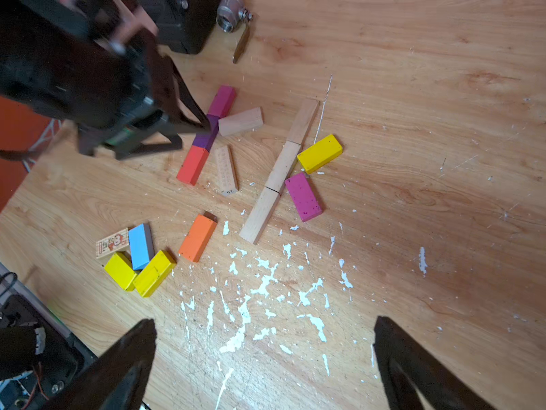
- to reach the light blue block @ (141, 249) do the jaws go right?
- No
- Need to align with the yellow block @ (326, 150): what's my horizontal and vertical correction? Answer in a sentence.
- The offset is 0.084 m to the right and 0.000 m up.
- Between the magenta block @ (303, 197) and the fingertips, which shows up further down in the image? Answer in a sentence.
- The fingertips are further down in the image.
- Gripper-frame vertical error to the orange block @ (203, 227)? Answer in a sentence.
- In the gripper's frame, the vertical correction needed to align with the orange block @ (203, 227) is 0.097 m down.
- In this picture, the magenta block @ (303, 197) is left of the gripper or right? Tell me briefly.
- Going by the photo, right.
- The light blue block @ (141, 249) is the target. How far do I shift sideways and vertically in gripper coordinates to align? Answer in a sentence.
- To center the light blue block @ (141, 249) on the tool axis, the gripper moves 0.193 m to the left and 0.133 m down.
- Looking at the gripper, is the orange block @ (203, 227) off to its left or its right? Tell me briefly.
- From what I can see, left.
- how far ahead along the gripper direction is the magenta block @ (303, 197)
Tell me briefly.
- About 0.221 m, forward only.
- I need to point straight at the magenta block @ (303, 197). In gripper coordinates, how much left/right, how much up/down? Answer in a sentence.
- In the gripper's frame, pointing the fingers straight at the magenta block @ (303, 197) calls for a shift of 0.049 m to the right and 0.049 m down.
